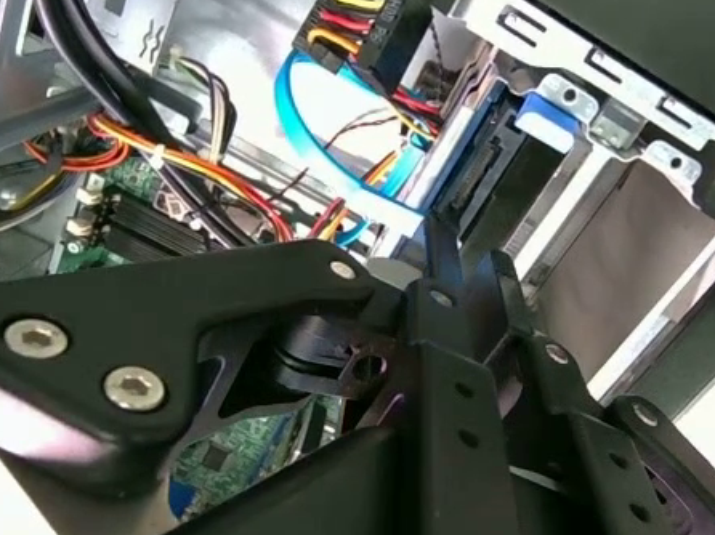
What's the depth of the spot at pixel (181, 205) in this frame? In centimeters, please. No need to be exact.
about 34 centimeters
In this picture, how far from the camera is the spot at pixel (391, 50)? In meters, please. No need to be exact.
about 0.15 meters
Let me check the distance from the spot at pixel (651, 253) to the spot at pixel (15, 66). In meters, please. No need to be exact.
about 0.25 meters
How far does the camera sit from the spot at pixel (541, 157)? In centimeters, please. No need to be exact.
about 18 centimeters
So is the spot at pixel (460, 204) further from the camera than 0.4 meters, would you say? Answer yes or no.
no
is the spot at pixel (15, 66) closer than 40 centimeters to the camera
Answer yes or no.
yes
